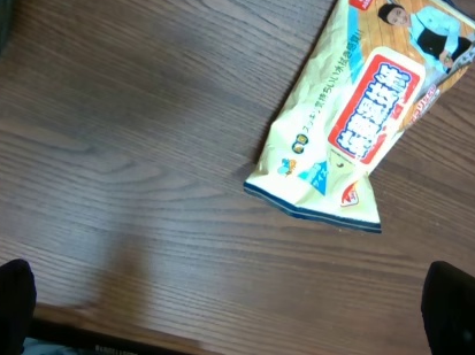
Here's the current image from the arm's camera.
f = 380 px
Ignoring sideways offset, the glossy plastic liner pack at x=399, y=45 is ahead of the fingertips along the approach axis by 23.8 cm.
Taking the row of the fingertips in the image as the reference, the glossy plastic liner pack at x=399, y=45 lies above it.
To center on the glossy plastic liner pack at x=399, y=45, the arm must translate right.
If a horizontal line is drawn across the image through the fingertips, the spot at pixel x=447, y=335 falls below it.
